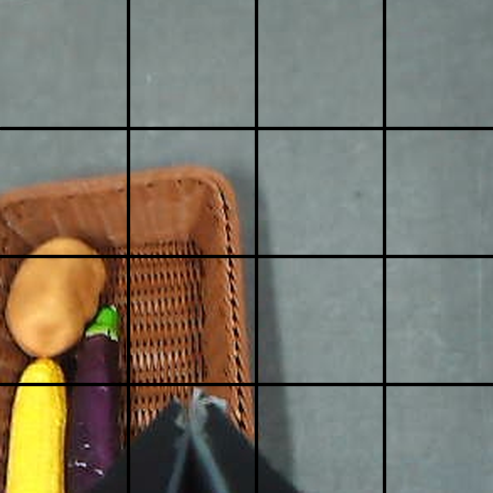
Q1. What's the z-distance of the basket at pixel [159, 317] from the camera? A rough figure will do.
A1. 572 mm.

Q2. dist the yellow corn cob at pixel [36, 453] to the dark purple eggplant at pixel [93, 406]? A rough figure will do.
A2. 47 mm.

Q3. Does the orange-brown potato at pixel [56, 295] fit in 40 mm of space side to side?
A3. No.

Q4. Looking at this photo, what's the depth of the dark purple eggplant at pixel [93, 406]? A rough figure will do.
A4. 504 mm.

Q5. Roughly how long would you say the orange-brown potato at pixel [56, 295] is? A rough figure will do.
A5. 88 mm.

